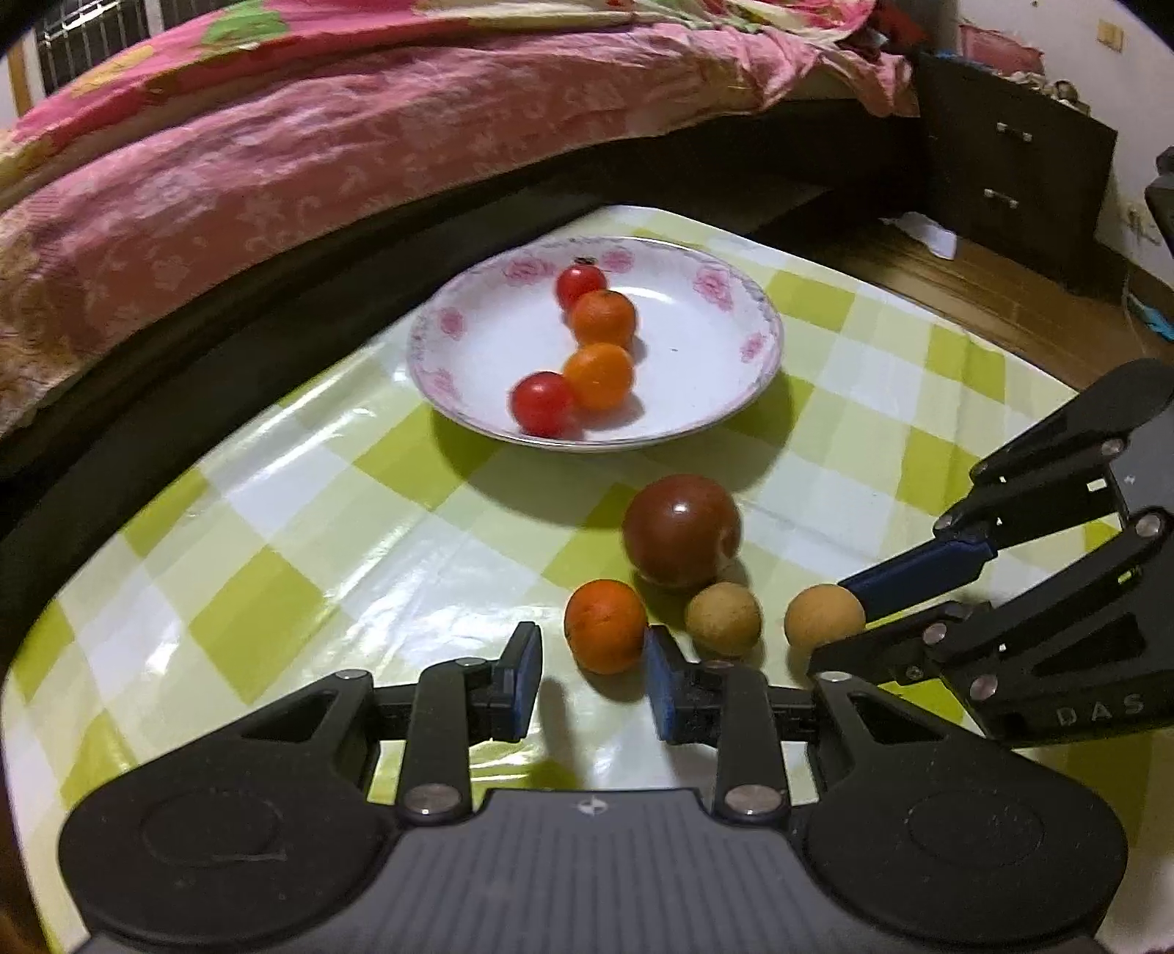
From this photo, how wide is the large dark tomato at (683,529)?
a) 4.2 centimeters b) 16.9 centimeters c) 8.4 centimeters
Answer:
a
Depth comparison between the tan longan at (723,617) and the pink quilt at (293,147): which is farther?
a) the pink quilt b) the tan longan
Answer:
a
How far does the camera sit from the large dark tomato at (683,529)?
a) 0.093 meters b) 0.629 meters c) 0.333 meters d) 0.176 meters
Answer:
d
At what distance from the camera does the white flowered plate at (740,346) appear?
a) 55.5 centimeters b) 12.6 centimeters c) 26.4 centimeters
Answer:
c
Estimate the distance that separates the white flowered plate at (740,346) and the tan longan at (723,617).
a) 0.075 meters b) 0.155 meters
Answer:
b
